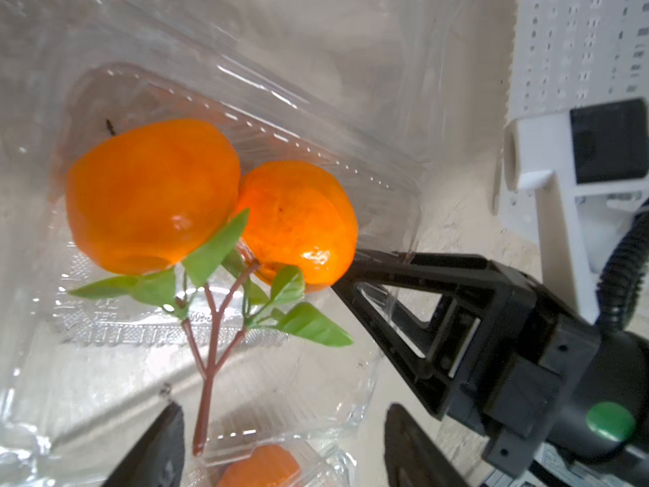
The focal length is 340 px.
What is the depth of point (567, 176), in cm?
13.9
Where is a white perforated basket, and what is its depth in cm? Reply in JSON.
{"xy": [640, 18], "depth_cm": 20.2}
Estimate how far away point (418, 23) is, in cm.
22.3
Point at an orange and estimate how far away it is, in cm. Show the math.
Pixel: (153, 187)
Edge pixels: (68, 219), (240, 175)
Apparent span = sqrt((240 - 68)^2 + (219 - 175)^2) = 178 px
True span: about 5.6 cm
Depth = focal length * true span / apparent span = 340 * 5.6 / 178 = 10.7 cm
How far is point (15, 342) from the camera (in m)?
0.139
